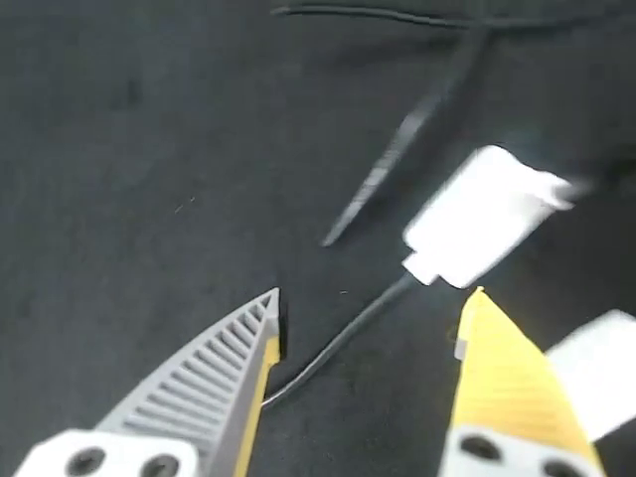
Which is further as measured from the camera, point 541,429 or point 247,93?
point 247,93

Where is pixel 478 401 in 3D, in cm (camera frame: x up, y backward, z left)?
(-3.3, -8.8, -3.3)

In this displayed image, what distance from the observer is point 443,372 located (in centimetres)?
19.3

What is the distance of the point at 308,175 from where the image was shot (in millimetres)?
186

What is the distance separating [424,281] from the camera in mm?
179

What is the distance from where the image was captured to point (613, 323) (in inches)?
7.14

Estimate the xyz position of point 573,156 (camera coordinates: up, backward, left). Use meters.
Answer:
(0.030, -0.180, -0.106)

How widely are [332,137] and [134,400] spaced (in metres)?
0.13

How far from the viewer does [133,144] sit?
18.8 cm

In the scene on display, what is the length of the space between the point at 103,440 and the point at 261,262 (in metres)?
0.12

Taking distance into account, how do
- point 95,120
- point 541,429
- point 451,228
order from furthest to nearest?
point 95,120 → point 451,228 → point 541,429

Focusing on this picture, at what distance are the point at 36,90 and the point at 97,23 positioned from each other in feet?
0.12

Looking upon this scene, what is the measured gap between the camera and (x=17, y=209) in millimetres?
194

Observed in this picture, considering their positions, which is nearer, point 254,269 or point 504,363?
point 504,363

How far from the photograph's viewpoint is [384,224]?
186 mm

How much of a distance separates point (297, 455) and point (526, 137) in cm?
16.5

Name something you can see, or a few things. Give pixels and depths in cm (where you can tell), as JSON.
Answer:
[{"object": "thin black cord", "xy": [338, 344]}, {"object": "chunky white plastic connector", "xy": [477, 218], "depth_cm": 16.5}]

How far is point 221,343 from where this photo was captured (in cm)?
10.4
